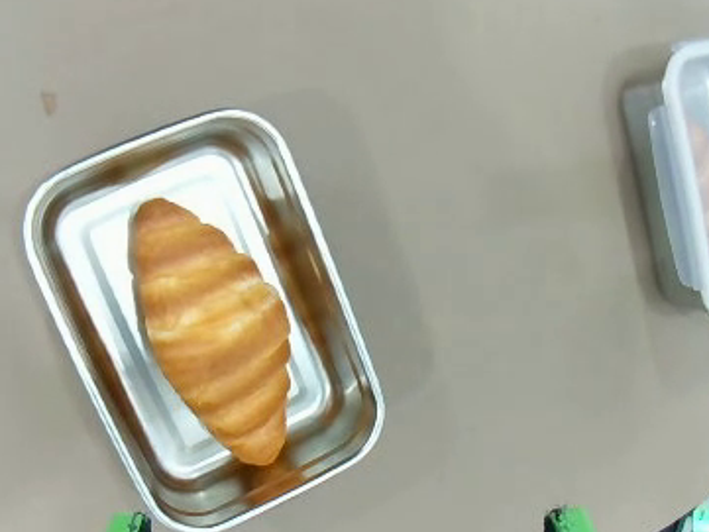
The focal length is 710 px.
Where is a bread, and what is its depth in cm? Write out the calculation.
Location: (218, 330)
Edge pixels: (133, 218), (285, 421)
Apparent size = sqrt((285 - 133)^2 + (421 - 218)^2) = 254 px
Real size ≈ 12.8 cm
Distance = focal length * real size / apparent size = 710 * 12.8 / 254 = 35.8 cm
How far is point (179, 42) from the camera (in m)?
0.347
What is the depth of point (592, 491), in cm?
48.0
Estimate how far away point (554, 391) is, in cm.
45.6
